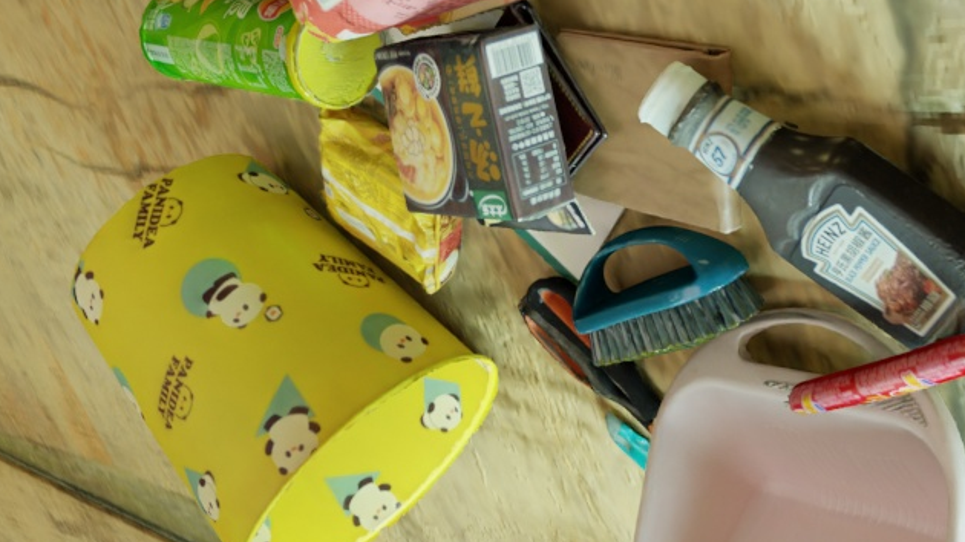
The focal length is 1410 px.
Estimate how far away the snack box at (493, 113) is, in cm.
80.7
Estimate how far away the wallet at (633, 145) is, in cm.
77.0
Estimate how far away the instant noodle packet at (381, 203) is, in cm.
97.9
